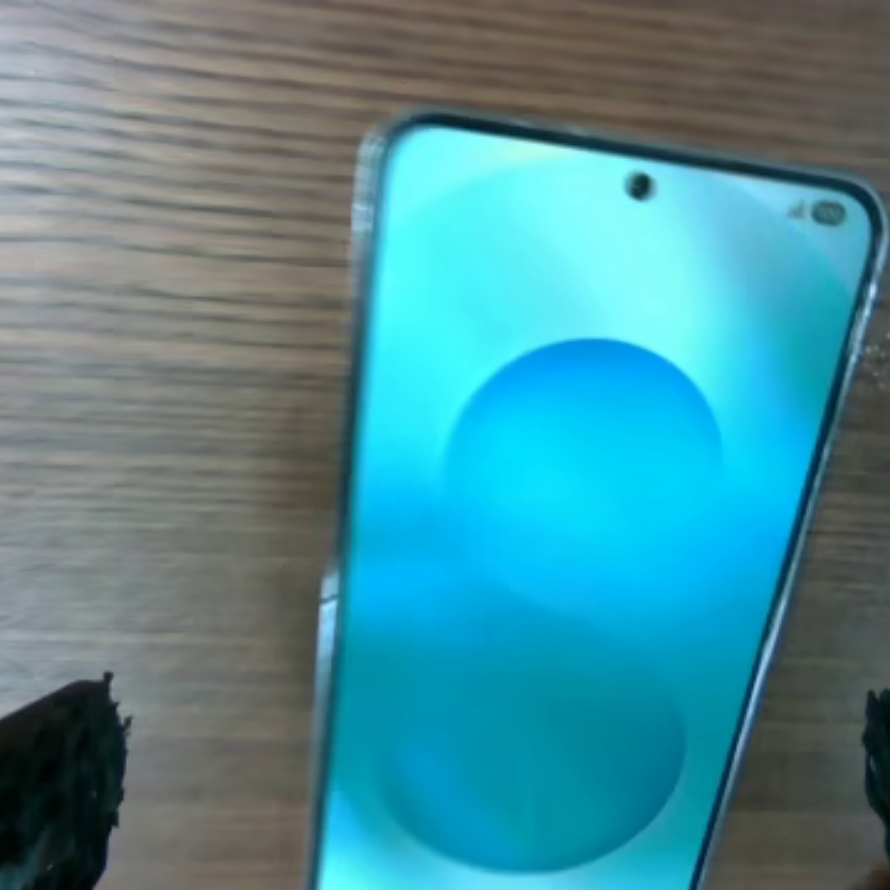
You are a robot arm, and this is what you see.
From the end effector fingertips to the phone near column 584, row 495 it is 3.6 cm.
